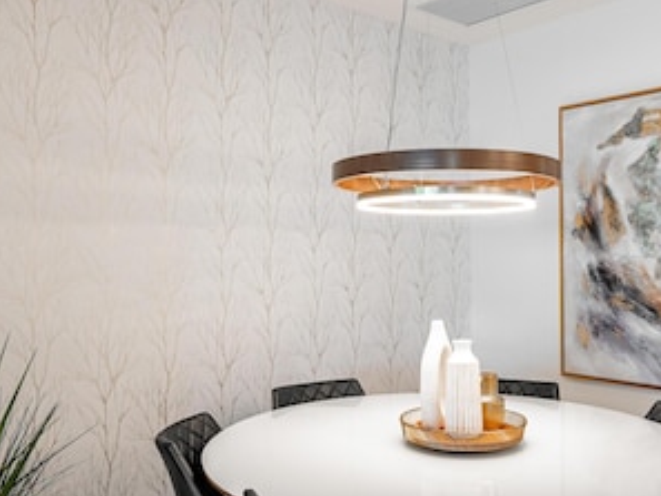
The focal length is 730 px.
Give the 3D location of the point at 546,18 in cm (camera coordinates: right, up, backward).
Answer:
(120, 126, -401)

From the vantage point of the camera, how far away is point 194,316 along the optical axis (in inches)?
133

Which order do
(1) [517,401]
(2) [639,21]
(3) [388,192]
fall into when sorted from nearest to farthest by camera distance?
(3) [388,192] → (1) [517,401] → (2) [639,21]

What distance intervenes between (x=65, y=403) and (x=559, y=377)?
250cm

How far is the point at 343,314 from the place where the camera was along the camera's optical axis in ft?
12.8

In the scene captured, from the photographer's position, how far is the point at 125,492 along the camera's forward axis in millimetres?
3187

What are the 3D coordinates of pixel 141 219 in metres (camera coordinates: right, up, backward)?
(-0.79, 0.12, -3.25)

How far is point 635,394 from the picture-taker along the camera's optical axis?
11.6 ft

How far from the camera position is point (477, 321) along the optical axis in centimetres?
445

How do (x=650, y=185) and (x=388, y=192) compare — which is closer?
(x=388, y=192)

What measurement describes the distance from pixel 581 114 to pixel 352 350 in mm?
1765

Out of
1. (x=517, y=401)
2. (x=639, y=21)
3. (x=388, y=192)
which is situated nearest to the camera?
(x=388, y=192)

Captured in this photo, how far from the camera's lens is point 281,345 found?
3649mm

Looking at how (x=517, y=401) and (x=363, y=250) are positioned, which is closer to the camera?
(x=517, y=401)

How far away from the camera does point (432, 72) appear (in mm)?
4397

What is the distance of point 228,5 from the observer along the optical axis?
11.7 ft

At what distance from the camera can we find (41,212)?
3.02 m

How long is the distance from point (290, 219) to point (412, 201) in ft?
4.64

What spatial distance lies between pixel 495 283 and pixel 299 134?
4.96ft

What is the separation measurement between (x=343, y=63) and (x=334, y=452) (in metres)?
2.35

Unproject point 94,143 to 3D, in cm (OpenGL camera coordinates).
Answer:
(-95, 42, -316)

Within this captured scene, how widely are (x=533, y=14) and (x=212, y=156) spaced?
1895 mm

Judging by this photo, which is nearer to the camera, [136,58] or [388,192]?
[388,192]
